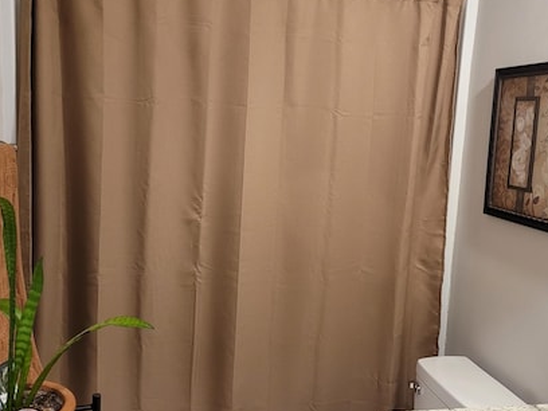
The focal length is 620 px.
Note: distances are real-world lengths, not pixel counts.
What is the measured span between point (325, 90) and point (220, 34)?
39cm

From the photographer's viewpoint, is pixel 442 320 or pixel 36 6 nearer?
pixel 36 6

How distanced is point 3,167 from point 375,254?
125 centimetres

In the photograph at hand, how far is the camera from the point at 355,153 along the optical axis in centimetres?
217

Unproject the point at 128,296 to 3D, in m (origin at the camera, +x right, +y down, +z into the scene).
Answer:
(-0.49, 0.31, 2.12)

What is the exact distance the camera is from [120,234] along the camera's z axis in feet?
6.81

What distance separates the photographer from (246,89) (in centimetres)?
207

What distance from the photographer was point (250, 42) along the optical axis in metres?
2.06

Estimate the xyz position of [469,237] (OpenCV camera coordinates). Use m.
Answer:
(0.70, 0.11, 2.18)

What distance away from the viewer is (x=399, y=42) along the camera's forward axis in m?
2.16

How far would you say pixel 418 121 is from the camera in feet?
7.18

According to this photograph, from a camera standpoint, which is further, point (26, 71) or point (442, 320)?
point (442, 320)

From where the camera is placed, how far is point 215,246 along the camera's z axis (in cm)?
214

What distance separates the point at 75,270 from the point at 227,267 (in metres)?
0.50

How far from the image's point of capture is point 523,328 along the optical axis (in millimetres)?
1842

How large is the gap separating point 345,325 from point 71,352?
955 millimetres

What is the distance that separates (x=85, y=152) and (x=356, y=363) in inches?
47.4

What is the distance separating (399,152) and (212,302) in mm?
846

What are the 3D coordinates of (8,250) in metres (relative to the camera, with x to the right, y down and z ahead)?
(-0.54, 0.09, 1.30)

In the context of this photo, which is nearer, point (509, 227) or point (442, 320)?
point (509, 227)

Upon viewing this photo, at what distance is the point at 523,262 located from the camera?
1850 mm
